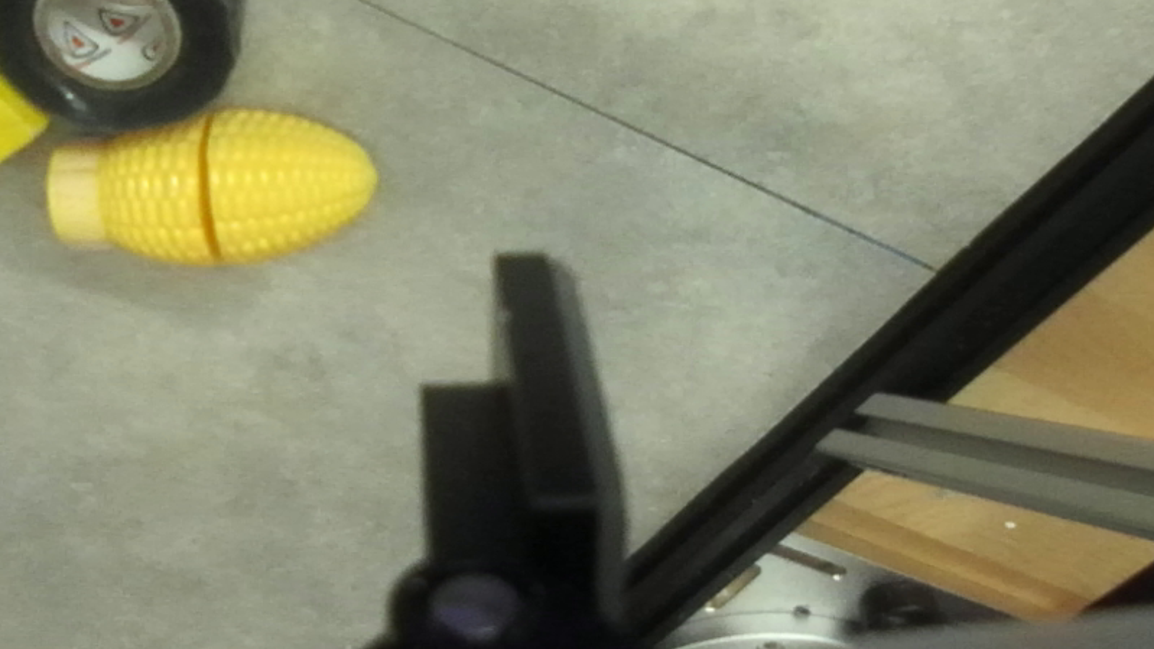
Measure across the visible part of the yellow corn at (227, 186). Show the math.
Actual span ≈ 8.0 cm
Endpoints: (46, 186), (377, 186)
Span in the image = 377 - 46 = 331 px
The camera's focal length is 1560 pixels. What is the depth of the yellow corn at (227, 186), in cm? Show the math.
Depth = focal length * actual span / span in the image = 1560 * 8.0 / 331 = 37.7 cm
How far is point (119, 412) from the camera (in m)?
0.475
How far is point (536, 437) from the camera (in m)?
0.118
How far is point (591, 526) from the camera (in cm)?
11.1
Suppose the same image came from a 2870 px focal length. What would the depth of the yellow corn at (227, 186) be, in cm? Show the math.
Depth = focal length * actual span / span in the image = 2870 * 8.0 / 331 = 69.4 cm
